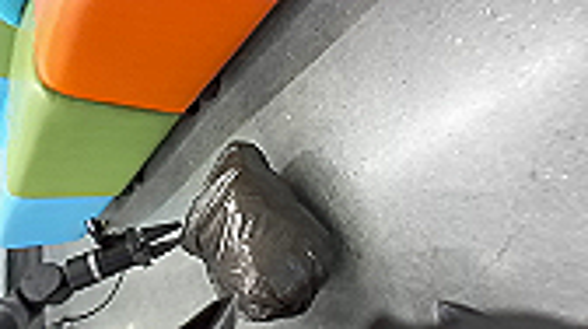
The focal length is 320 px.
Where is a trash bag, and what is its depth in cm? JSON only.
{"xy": [260, 243], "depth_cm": 52.1}
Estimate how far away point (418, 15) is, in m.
0.569
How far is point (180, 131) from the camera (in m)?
1.158
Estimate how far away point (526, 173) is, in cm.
44.8
